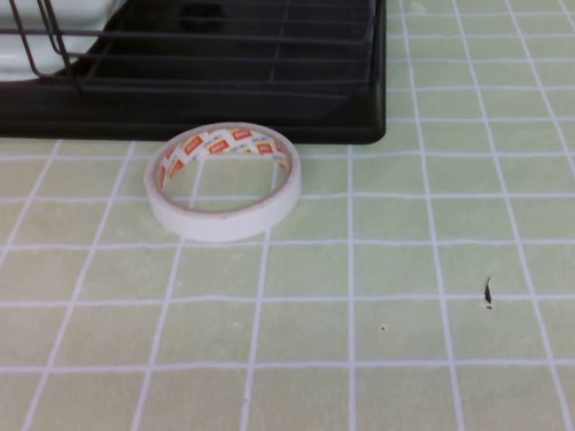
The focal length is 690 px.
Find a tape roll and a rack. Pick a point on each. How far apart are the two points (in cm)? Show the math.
Tape roll: at (215, 139), depth ~ 42.9 cm
Rack: at (310, 15), depth ~ 54.2 cm
Difference in the image plane ~ 11.3 cm
Depth difference = 54.2 - 42.9 = 11.3 cm
Distance = sqrt(difference in the image plane**2 + depth difference**2) = sqrt(11.3**2 + 11.3**2) = 16.0 cm
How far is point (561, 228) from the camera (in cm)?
38.5
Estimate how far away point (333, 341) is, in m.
0.327
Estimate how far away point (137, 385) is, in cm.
31.1
